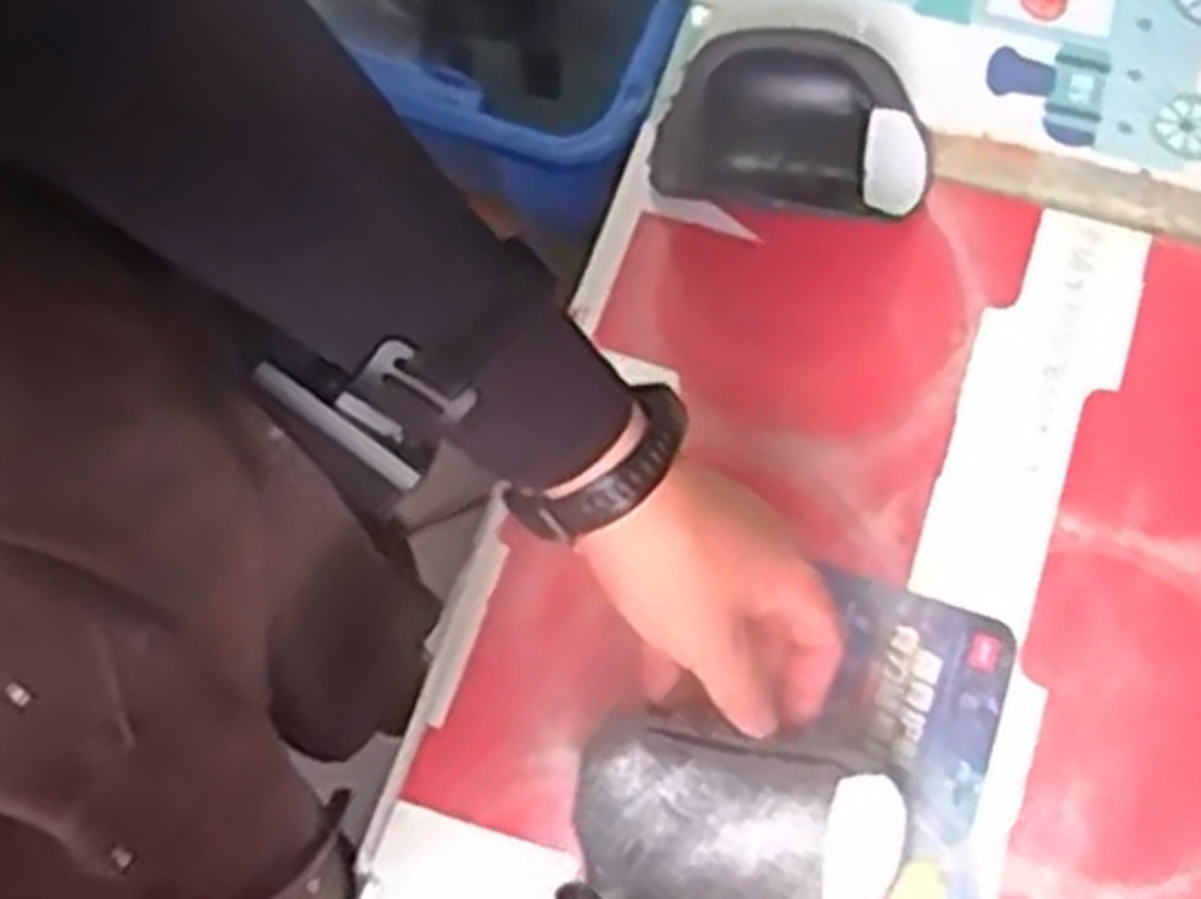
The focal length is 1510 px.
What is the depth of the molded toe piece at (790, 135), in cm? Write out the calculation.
Edges: (654, 135), (932, 159)
Real size ≈ 13.8 cm
Size in pixels = sqrt((932 - 654)^2 + (159 - 135)^2) = 279 px
Distance = focal length * real size / size in pixels = 1510 * 13.8 / 279 = 74.7 cm
